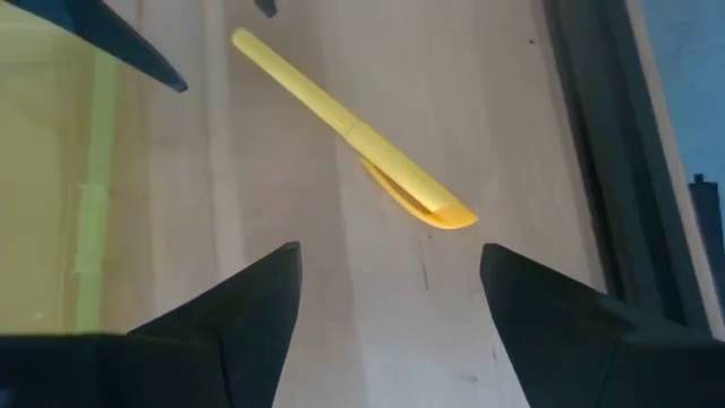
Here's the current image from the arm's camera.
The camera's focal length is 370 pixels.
Prompt: Are the camera and the spot at (189, 336) separated by more than 4 inches? Write 1 for yes and 0 for no.
Response: 0

Prompt: Compute the depth of the black frame rail near (612, 170) in camera coordinates. Give it in inches. Leave out the unit.
Response: 5.4

Prompt: Camera-to-spot at (28, 111) range? Give it in inches. Leave out the unit.
Response: 7.6

Prompt: Estimate the distance from the camera to the spot at (69, 70). Give it in inches. Leave out the unit.
Response: 7.6

Prompt: Along the viewing direction, how far away is the spot at (529, 179)? Give it in inches. Leave out the unit.
Response: 5.9

Prompt: Tell me the distance from the viewpoint to the spot at (90, 243). Give it in inches. Leave out the unit.
Response: 7.0

Prompt: If I drew a straight line from the spot at (90, 243) to the black frame rail near (612, 170), how long would it be? Give it in inches. Leave out the unit.
Response: 9.2

Prompt: how far away is the spot at (69, 70) from the spot at (529, 179)
Give it in inches. Leave out the unit.
Response: 9.3

